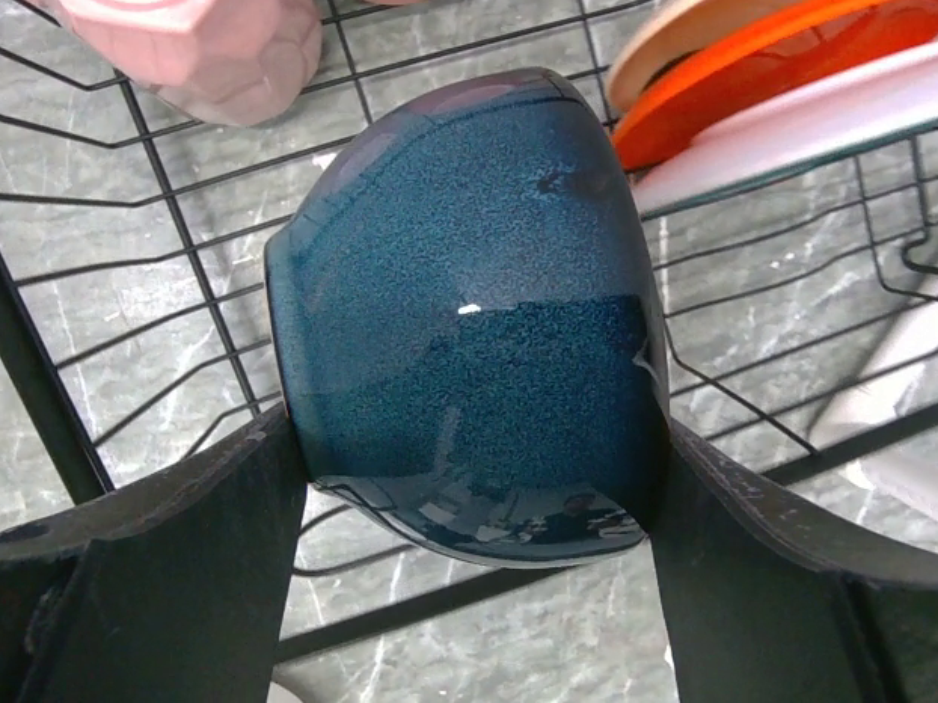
Laying a cloth over one half of the frame, left or right, which half leaves the part of the dish rack at (x=892, y=178) covered?
A. left
B. right
B. right
After the wrist spins the camera 180 degrees about its viewing axis, where does the dish rack at (x=892, y=178) appear, left or right?
A. right
B. left
B. left
